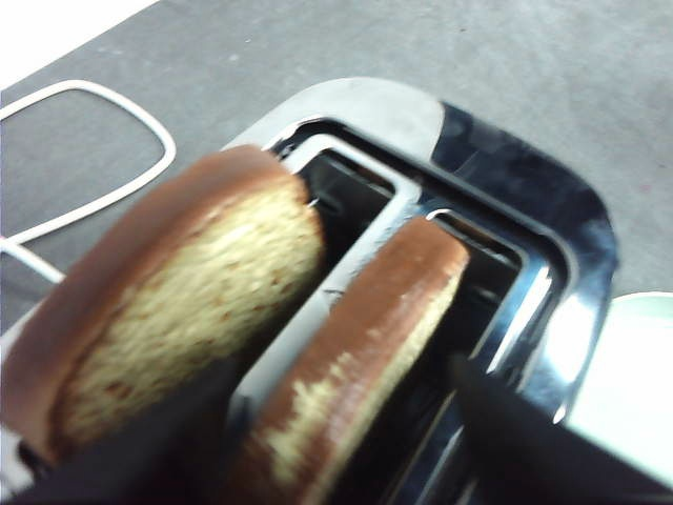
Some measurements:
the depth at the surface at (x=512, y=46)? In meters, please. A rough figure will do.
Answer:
0.54 meters
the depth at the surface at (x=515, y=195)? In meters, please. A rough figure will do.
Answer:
0.18 meters
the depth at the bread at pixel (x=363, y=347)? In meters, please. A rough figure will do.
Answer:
0.10 meters
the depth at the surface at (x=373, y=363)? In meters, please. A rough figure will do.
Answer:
0.10 meters
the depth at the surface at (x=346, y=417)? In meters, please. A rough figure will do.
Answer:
0.10 meters
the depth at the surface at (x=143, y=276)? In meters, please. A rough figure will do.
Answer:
0.11 meters
